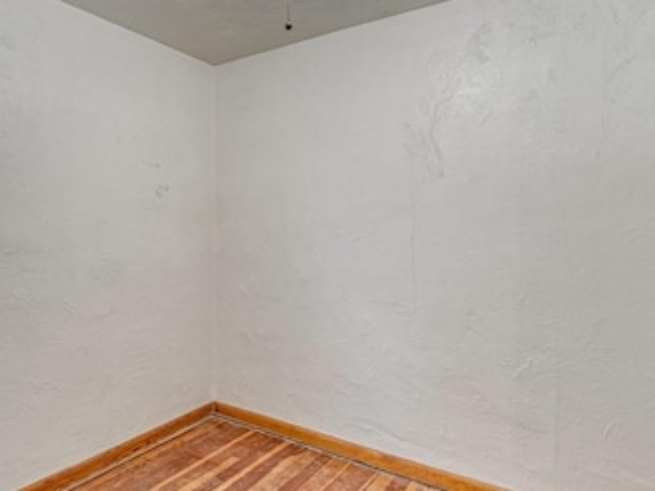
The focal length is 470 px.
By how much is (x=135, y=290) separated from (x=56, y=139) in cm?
94

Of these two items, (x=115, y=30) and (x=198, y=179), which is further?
(x=198, y=179)

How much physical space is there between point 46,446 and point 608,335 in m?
2.62

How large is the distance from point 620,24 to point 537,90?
0.36m

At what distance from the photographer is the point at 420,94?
2577 millimetres

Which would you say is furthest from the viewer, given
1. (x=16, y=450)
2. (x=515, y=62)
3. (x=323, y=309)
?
(x=323, y=309)

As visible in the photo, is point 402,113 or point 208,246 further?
point 208,246

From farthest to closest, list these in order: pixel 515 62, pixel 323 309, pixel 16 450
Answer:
1. pixel 323 309
2. pixel 515 62
3. pixel 16 450

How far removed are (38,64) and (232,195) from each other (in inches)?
54.8

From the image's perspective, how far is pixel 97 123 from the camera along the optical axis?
2.41m

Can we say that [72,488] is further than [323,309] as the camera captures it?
No

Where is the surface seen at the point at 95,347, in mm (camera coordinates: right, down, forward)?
(-1272, 555, 2370)

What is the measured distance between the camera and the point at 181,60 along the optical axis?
9.72 feet

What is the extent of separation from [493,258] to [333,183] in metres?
0.95

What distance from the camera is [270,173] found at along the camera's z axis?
3.02 m

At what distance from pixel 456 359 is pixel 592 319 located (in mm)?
602

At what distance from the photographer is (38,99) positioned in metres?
2.10

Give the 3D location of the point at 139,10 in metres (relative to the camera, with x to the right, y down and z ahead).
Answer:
(-1.00, -1.22, 2.38)

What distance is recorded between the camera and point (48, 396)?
2.12 metres

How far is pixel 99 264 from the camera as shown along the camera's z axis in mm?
2409

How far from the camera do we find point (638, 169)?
2179 millimetres

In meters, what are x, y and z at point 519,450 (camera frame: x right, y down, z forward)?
(0.85, 0.96, 2.34)

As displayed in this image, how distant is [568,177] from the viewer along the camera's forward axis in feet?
7.50
